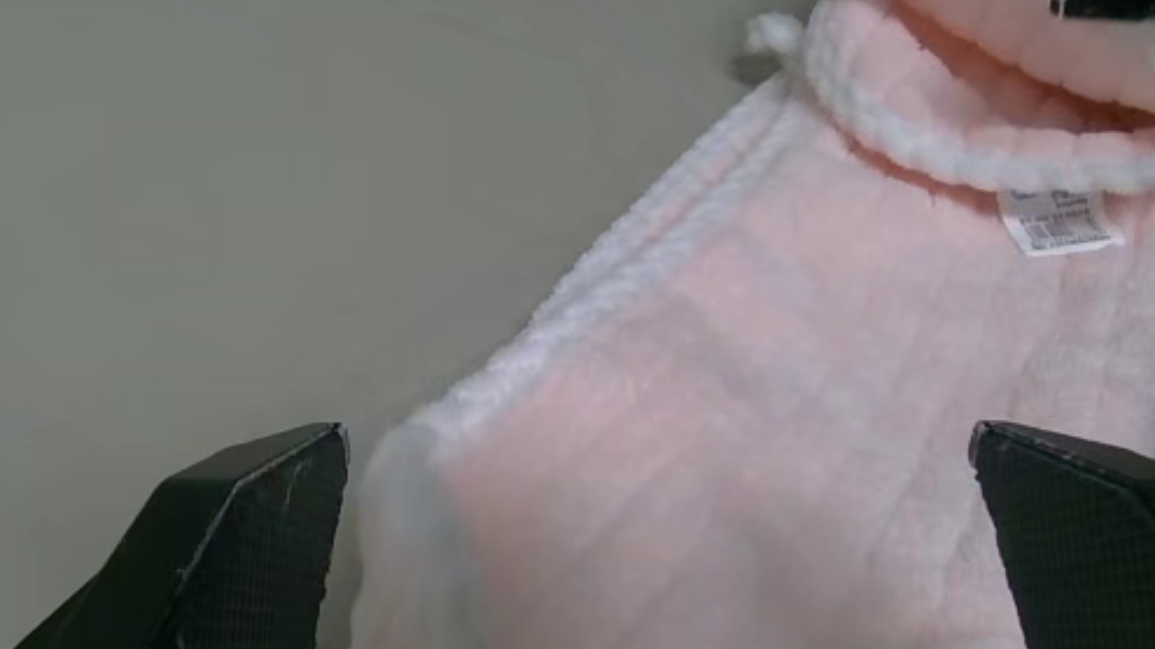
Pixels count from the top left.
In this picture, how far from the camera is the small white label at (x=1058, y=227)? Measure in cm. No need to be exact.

22 cm

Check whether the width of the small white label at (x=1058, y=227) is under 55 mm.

Yes

